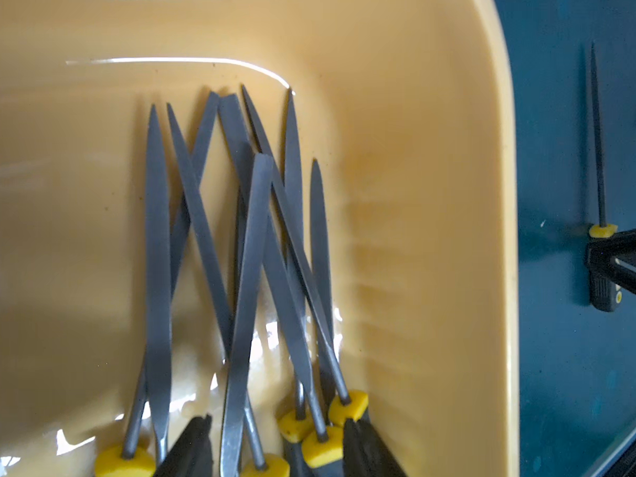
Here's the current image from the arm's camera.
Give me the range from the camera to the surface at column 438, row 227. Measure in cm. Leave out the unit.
10.6
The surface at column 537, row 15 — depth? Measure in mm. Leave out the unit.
206
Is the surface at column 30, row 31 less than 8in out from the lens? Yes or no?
Yes.
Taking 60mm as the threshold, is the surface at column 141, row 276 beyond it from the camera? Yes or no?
Yes.
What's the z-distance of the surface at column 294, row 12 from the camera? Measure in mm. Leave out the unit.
100
